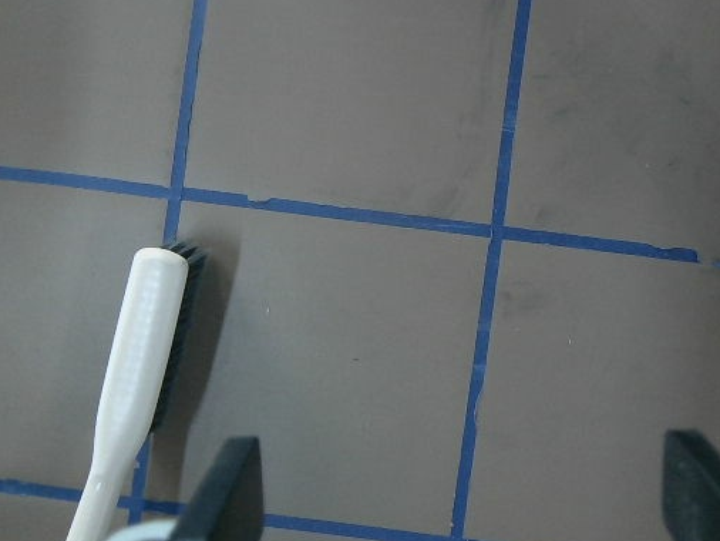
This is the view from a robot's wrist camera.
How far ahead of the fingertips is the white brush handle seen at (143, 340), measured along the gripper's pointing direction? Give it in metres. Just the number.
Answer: 0.279
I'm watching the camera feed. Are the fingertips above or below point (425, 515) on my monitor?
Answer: above
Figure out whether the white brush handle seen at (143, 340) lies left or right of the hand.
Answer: left
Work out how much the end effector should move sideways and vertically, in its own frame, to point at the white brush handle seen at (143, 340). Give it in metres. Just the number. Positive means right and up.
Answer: [-0.193, -0.056]
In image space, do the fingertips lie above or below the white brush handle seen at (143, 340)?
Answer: below
